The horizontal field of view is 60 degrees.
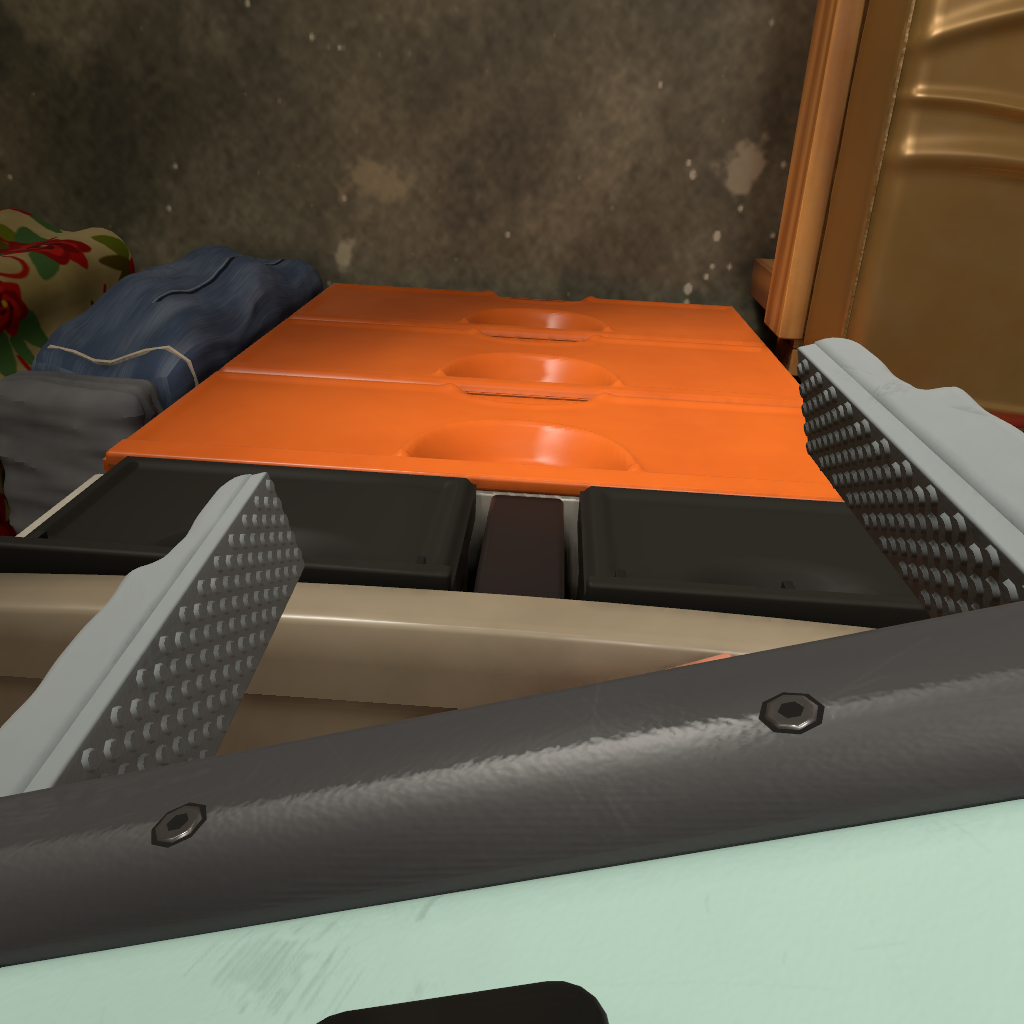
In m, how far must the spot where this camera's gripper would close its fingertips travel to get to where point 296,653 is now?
0.320

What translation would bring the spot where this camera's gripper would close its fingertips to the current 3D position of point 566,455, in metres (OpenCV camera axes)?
(0.042, -0.038, 0.571)

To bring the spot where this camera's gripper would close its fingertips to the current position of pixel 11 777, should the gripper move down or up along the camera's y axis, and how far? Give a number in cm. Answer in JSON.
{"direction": "down", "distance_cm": 4.2}

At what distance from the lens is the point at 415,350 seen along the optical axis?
3.284ft

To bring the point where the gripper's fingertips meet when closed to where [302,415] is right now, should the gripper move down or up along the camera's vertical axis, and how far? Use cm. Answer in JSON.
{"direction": "up", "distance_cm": 7.5}

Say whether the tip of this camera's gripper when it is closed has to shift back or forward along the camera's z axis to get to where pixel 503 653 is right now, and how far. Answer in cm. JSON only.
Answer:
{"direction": "forward", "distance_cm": 27.7}

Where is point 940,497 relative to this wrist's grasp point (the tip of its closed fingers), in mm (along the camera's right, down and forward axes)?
(50, 8, -73)

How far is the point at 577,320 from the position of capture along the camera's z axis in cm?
118.9

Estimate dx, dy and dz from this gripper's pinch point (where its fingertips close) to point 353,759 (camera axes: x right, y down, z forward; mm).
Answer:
(-18, 31, -110)

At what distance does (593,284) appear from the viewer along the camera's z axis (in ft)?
4.465

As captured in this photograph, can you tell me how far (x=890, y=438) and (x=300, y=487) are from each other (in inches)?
21.15

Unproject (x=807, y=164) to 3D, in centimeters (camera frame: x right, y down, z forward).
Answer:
(33.6, -39.5, 100.1)

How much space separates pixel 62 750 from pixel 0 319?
1.106m

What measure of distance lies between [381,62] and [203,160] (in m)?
0.305

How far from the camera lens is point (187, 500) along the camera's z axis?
596 millimetres

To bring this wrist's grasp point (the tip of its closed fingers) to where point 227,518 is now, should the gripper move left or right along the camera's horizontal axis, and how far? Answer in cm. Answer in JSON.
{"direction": "left", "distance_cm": 5.9}

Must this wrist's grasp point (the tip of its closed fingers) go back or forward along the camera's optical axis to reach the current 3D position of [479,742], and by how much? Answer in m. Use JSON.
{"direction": "back", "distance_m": 0.112}

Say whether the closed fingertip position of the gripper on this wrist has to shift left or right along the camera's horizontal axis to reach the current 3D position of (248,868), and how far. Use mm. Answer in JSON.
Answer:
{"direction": "left", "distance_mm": 25}

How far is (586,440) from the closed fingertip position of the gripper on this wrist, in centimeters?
57.2

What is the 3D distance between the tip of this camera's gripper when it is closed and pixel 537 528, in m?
0.420
